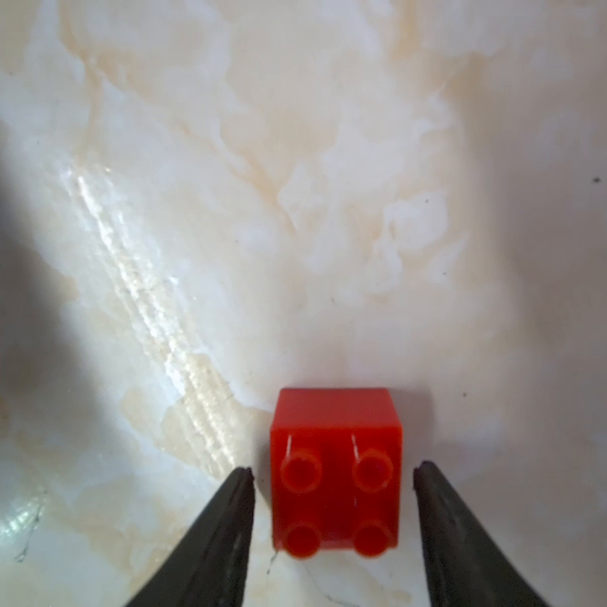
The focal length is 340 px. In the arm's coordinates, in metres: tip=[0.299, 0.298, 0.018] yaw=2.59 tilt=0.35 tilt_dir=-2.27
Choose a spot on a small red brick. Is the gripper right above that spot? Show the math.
Small red brick: at (337, 432)
Going straight down, the gripper lands at: (338, 489)
Gap right in the picture: about -0.001 m
Gap up in the picture: about 0.022 m
Picture right, in the arm's axes = (cos(yaw), sin(yaw)) = (cos(2.59), sin(2.59)) = (-0.852, 0.524)
Picture up, in the arm's axes = (-sin(yaw), cos(yaw)) = (-0.524, -0.852)
Move = gap right * picture right + gap up * picture up = -0.001 * (-0.852, 0.524) + 0.022 * (-0.524, -0.852) = (-0.011, -0.019) m
New position = tip + move = (0.299, 0.298) + (-0.011, -0.019) = (0.288, 0.279) m
Length of the move = sqrt((-0.011)^2 + (-0.019)^2) = 0.022 m
Lined up (within 0.02 m)? 0.022 >= 0.02, so no
